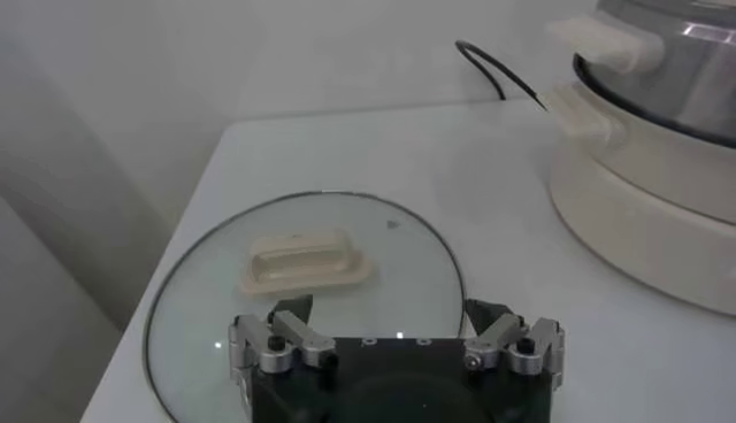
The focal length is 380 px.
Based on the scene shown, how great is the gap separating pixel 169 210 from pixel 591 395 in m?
0.667

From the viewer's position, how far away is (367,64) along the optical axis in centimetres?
57.3

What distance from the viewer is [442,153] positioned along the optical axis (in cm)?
51.6

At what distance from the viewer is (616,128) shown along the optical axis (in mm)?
294

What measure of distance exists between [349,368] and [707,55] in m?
0.294

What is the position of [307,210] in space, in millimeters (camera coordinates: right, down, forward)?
(-70, -3, 427)

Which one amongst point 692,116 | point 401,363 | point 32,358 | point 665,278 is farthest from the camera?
point 32,358

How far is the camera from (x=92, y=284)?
74.3 cm

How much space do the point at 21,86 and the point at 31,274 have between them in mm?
268

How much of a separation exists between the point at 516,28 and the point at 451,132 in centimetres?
18.5

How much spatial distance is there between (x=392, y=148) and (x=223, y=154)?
241 millimetres

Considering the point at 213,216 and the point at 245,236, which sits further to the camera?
the point at 213,216

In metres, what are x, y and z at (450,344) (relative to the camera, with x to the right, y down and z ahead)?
(0.034, 0.056, 0.161)

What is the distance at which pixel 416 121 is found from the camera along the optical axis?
58.6cm

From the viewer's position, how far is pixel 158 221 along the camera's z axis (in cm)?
67.8

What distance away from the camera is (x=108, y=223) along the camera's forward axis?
66.5 cm

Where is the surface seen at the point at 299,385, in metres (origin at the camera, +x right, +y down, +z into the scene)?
(-0.026, 0.064, 0.139)

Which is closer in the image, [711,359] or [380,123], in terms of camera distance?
[711,359]

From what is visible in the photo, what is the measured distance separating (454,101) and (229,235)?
1.378 feet

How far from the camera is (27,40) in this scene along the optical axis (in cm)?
49.2

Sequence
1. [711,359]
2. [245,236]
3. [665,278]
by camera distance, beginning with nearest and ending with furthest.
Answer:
[711,359], [665,278], [245,236]

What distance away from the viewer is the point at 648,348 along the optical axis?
29.6 centimetres

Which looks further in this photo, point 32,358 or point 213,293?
point 32,358
